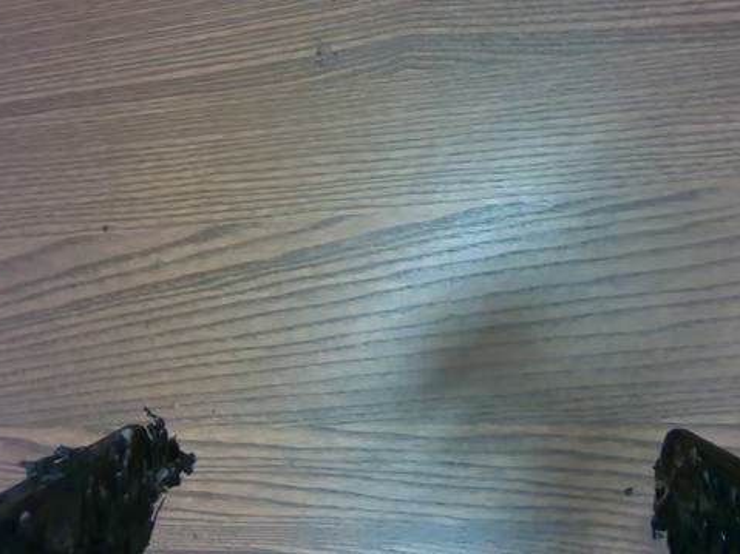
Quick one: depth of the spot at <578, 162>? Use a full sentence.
The distance between the lens and the spot at <578, 162> is 10.3 inches.
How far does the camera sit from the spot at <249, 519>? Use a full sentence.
The scene depth at the spot at <249, 519> is 11.8 inches.
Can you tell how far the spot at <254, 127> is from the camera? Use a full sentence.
In this image, the depth of the spot at <254, 127> is roughly 12.0 inches.
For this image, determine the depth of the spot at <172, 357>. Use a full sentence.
The spot at <172, 357> appears at a camera distance of 12.3 inches.
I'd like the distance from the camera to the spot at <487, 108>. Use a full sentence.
The camera sees the spot at <487, 108> at a depth of 10.8 inches.
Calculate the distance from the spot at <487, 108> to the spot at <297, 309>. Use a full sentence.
In the real scene, the spot at <487, 108> and the spot at <297, 309> are separated by 6.2 inches, point to point.
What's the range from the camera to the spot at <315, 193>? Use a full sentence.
The spot at <315, 193> lies at roughly 11.6 inches from the camera.
